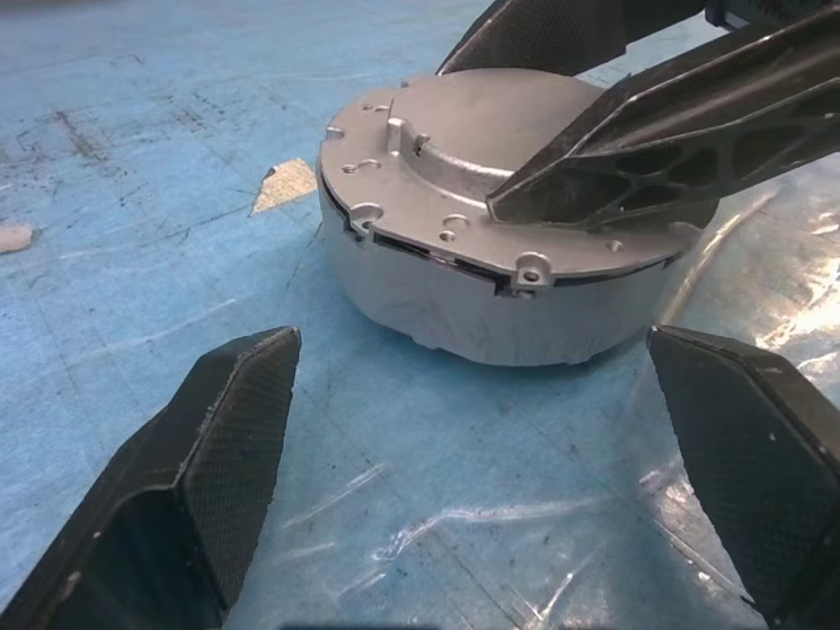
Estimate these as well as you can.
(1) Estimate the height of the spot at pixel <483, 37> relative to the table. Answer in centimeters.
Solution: 5.4
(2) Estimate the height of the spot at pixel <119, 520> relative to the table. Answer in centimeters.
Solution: 4.2
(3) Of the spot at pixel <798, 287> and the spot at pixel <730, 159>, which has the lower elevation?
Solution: spot at pixel <798, 287>
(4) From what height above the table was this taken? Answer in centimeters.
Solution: 9.7
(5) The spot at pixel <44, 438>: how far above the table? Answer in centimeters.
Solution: 0.0
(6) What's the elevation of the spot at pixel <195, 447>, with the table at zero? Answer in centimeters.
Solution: 4.1
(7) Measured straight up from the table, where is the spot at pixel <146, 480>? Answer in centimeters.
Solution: 4.2
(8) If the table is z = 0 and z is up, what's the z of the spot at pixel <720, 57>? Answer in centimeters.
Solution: 7.0
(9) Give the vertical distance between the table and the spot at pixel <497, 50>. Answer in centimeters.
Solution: 5.1
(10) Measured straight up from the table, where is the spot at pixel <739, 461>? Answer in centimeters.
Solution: 3.0
